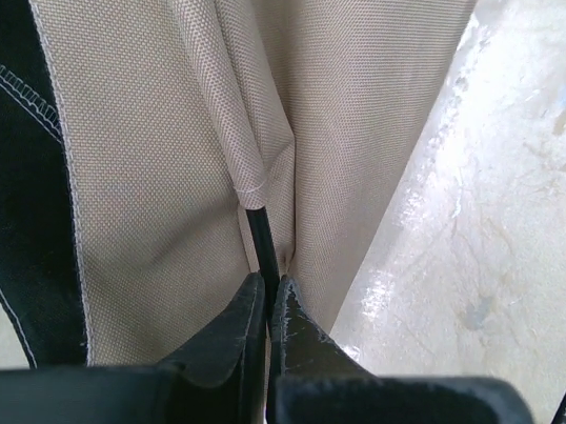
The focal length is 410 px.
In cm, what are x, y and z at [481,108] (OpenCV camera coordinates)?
(10.8, -5.6, 21.9)

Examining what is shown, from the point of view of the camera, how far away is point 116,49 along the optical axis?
102 millimetres

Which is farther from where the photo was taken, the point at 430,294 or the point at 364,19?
the point at 430,294

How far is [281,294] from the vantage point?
12.1cm

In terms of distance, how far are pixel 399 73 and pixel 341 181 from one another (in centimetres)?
4.2

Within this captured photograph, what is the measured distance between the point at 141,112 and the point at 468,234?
18.7cm

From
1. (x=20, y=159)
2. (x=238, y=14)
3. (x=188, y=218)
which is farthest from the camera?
(x=20, y=159)

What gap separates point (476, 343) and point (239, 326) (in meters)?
0.189

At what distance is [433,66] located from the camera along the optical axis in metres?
0.147

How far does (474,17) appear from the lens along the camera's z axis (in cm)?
21.4

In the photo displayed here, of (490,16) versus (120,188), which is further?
(490,16)

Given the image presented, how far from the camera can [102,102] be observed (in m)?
0.105

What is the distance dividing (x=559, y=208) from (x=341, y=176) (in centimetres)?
15.6

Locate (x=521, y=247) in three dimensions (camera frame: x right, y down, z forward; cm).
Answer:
(13.5, 2.0, 22.6)

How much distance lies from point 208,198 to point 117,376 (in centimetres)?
9.7

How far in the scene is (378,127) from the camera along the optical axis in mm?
145

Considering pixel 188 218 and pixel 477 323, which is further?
pixel 477 323

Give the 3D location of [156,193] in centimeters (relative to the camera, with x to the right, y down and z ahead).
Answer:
(-3.6, -0.5, 11.7)

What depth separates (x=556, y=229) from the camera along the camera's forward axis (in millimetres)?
225

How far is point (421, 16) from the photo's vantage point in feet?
0.444

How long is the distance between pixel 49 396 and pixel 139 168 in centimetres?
8.7

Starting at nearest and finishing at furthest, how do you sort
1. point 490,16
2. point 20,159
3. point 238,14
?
point 238,14
point 20,159
point 490,16

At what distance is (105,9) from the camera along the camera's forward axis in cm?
9.9
